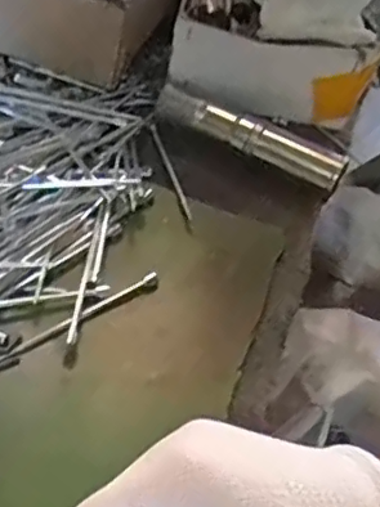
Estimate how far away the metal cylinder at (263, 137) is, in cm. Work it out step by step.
Opposite edges: (159, 94), (341, 176)
Physical span ≈ 12.2 cm
Span in the image = √((341 − 159)² + (176 − 94)²) = 200 px
Focal length ≈ 740 px
Distance from the camera = focal length × physical span / span in the image = 740 × 12.2 / 200 = 45.1 cm
